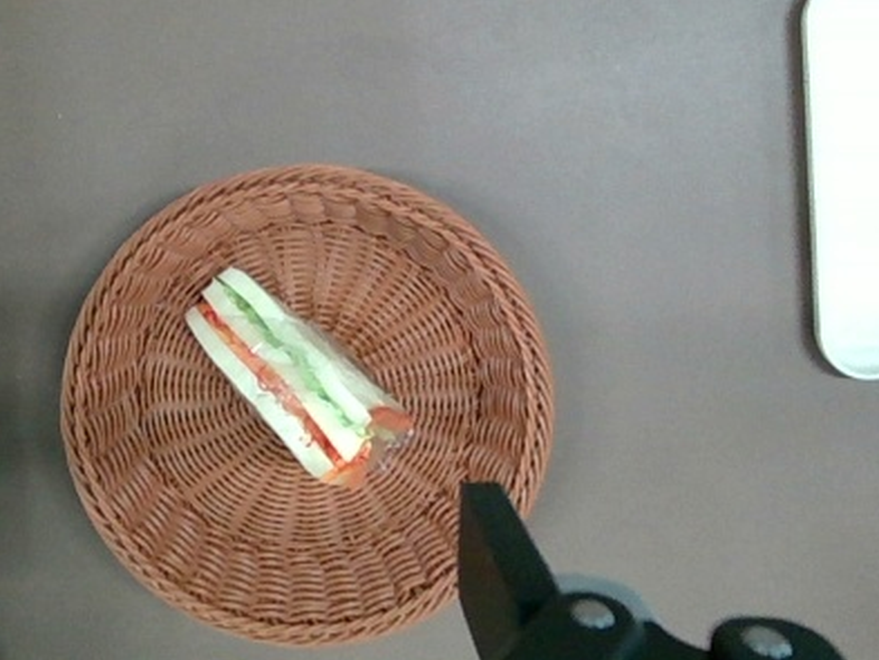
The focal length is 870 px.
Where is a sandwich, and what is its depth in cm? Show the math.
Position in the image: (298, 376)
Endpoints: (256, 410), (327, 339)
Size in pixels = sqrt((327 - 256)^2 + (410 - 339)^2) = 100 px
Physical size ≈ 5.6 cm
Distance from the camera = focal length * physical size / size in pixels = 870 * 5.6 / 100 = 48.7 cm
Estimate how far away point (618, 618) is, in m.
0.10
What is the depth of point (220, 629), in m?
0.53
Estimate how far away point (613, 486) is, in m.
0.57
